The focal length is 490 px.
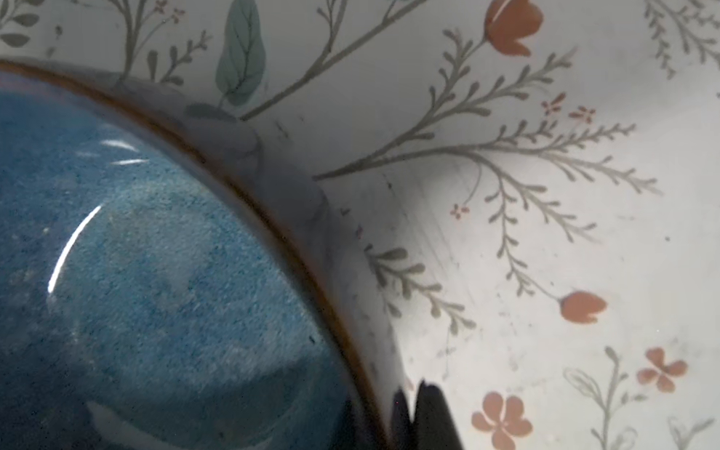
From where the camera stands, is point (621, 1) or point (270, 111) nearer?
point (621, 1)

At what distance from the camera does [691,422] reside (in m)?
0.14

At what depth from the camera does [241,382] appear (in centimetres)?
15.0

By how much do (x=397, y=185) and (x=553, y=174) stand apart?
0.139 feet

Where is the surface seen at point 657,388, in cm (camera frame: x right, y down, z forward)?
(8.2, 4.1, 13.8)

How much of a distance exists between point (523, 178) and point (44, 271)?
0.438 ft

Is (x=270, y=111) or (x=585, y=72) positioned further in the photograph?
(x=270, y=111)

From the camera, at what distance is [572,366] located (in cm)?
14.1

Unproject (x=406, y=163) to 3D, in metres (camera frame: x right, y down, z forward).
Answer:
(0.013, -0.017, 0.136)

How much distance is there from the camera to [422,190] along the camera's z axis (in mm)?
137

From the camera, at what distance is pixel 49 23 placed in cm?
14.8

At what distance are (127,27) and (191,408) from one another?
0.10 m

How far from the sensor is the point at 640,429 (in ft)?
0.47

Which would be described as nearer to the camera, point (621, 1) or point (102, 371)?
point (621, 1)

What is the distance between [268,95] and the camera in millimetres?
139

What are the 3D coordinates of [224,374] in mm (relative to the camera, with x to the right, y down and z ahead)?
(-37, 38, 150)

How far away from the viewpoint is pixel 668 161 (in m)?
0.12

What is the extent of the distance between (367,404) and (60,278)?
11.1cm

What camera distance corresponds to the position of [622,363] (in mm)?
138

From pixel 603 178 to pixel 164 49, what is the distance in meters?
0.13

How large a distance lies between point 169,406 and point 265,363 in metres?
0.03
